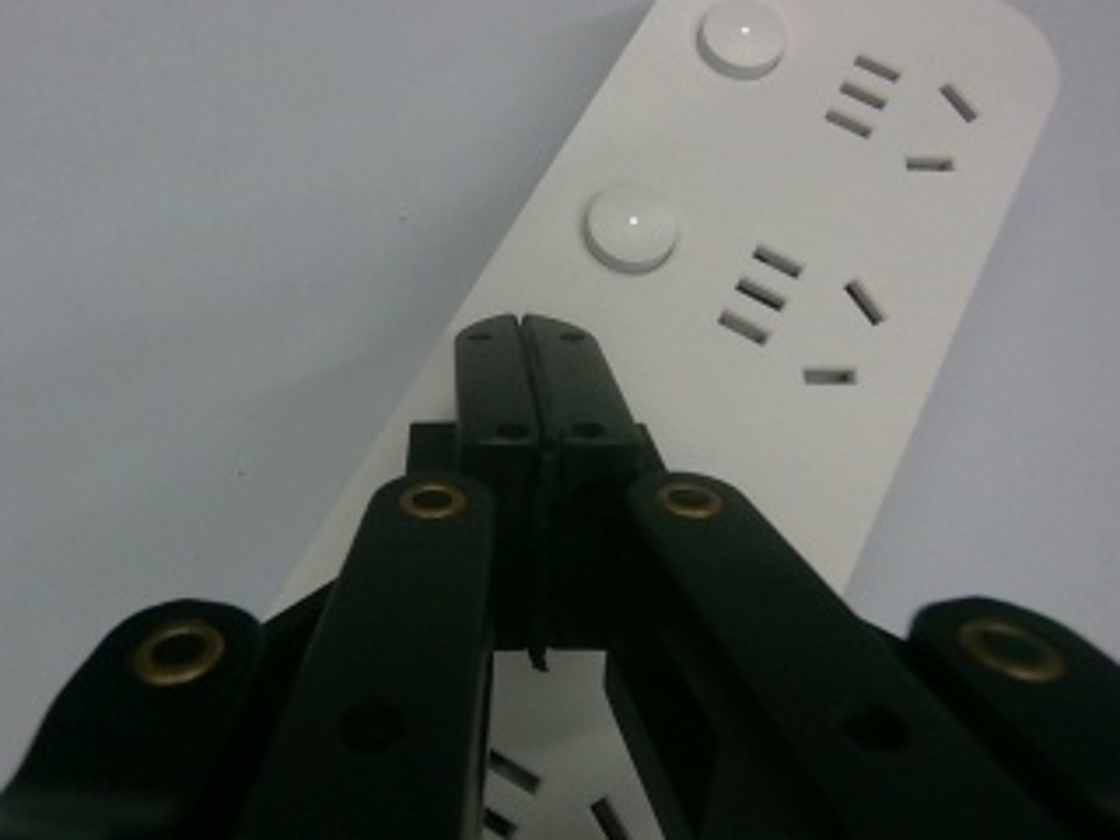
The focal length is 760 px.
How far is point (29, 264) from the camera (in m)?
0.153
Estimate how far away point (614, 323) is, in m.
0.116
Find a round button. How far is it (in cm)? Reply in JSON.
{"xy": [628, 218], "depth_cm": 11.9}
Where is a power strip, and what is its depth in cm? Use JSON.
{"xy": [757, 229], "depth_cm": 12.0}
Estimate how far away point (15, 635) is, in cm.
13.2
